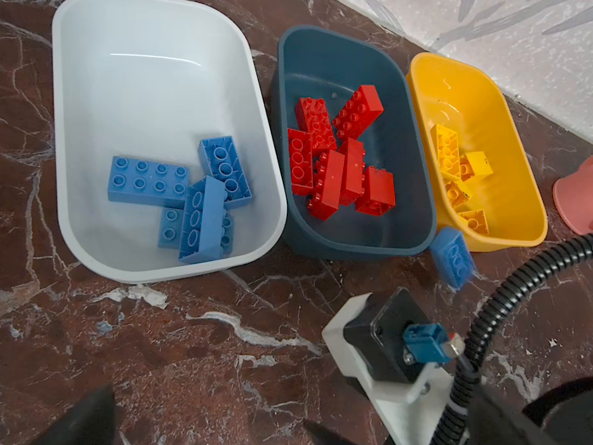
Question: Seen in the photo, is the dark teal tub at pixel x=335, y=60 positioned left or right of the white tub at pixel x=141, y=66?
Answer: right

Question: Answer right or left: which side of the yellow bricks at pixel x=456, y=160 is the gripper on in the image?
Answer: left

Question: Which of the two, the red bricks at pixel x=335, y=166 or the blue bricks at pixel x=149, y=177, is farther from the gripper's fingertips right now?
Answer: the red bricks

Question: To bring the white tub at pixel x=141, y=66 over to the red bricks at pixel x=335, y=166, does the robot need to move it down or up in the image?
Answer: down

